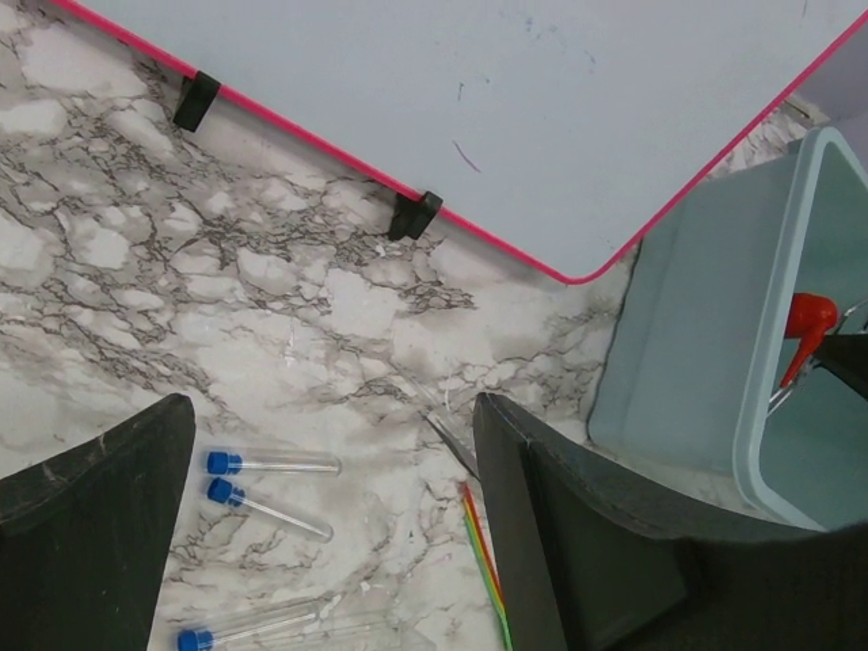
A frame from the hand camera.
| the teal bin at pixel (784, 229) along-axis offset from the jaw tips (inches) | 9.2 |
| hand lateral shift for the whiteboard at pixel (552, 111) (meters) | 0.122 to the right |
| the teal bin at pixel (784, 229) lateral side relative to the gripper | right |
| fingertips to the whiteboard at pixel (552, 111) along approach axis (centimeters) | 24.4 |
